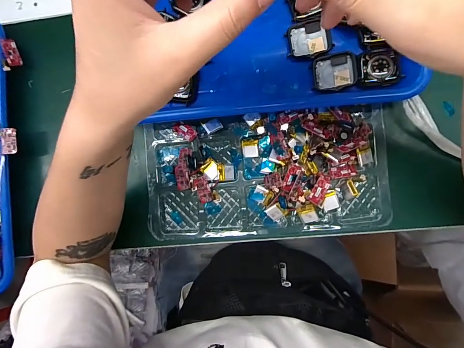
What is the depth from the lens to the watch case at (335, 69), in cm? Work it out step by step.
Edges: (313, 71), (357, 71)
Physical size parallel to the image plane ≈ 4.5 cm
Size in pixels = 357 - 313 = 44 px
Focal length ≈ 300 px
Distance from the camera = focal length × physical size / size in pixels = 300 × 4.5 / 44 = 30.7 cm
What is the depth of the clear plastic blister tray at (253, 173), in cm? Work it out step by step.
Edges: (146, 184), (387, 167)
Physical size parallel to the image plane ≈ 26.4 cm
Size in pixels = √((387 - 146)² + (184 - 167)²) = 242 px
Distance from the camera = focal length × physical size / size in pixels = 300 × 26.4 / 242 = 32.7 cm
